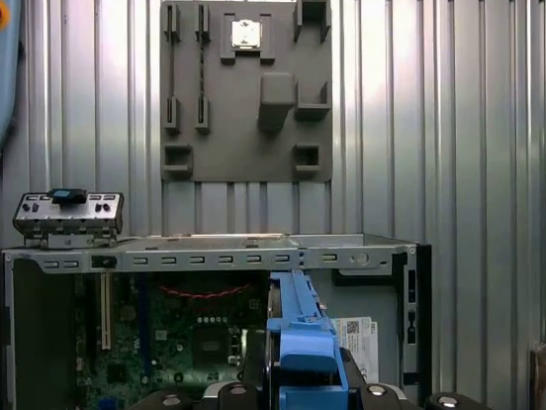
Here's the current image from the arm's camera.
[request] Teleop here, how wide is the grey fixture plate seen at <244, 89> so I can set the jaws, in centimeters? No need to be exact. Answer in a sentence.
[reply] The estimated width of the grey fixture plate seen at <244, 89> is 20 centimeters.
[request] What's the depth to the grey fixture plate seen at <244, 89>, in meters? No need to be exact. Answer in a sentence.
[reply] The z-distance from the camera to the grey fixture plate seen at <244, 89> is 0.47 meters.
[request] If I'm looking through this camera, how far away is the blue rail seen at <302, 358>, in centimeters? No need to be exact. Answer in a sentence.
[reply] The blue rail seen at <302, 358> is at a depth of 12 centimeters.
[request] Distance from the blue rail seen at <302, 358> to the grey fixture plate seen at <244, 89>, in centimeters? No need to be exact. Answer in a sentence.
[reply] From the grey fixture plate seen at <244, 89> to the blue rail seen at <302, 358> it is 40 centimeters.
